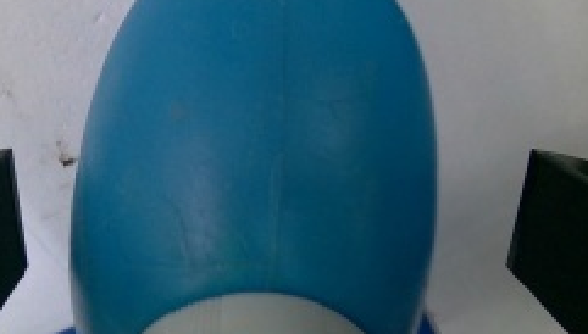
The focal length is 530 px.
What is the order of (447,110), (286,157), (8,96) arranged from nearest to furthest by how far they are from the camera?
(286,157) < (8,96) < (447,110)

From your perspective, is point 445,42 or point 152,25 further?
point 445,42

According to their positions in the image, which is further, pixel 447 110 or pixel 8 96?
pixel 447 110

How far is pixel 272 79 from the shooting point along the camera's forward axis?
0.185ft

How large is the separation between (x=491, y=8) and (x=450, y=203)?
9.3 cm

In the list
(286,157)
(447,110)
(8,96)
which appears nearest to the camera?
(286,157)

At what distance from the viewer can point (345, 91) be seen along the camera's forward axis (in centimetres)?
6.0

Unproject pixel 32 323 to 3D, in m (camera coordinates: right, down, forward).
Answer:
(-0.145, 0.087, 0.278)

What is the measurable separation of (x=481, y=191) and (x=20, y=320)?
25.2cm

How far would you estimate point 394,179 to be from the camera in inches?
2.90

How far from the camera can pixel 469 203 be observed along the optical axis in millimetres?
272

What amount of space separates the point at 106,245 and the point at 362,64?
0.130 ft

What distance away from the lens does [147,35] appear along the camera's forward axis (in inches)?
2.79

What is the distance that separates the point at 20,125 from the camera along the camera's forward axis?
0.226 metres

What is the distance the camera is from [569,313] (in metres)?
0.092

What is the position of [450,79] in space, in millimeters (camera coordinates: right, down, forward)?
(67, -38, 241)

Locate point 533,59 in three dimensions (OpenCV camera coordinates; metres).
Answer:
(0.101, -0.046, 0.241)

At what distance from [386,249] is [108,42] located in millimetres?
179

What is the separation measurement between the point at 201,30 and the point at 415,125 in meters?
0.033

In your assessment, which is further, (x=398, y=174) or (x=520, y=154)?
(x=520, y=154)

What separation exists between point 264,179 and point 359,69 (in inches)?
0.91

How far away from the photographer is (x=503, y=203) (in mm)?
275

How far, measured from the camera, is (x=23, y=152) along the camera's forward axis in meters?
0.231
